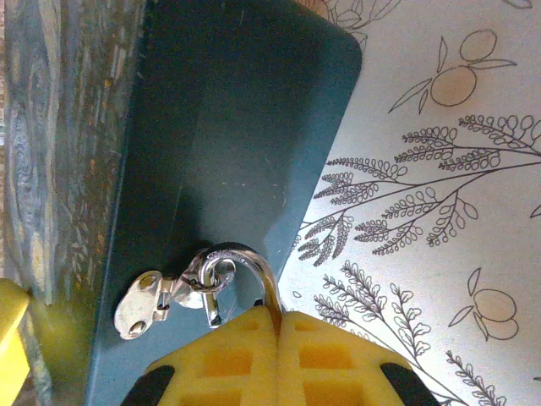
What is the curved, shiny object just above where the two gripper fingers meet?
It is a silvery metal loop.
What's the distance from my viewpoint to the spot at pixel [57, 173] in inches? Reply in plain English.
The depth at the spot at pixel [57, 173] is 3.9 inches.
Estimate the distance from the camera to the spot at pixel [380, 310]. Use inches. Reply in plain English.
The depth at the spot at pixel [380, 310] is 4.3 inches.
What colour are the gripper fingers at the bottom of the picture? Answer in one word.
Yellow
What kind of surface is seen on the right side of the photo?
It is a pale surface printed with line drawings of leafy sprigs and round fruits.
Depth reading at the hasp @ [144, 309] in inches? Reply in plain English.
The hasp @ [144, 309] sits 3.5 inches from the camera.
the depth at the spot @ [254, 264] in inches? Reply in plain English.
Relative to the camera, the spot @ [254, 264] sits at a depth of 3.6 inches.
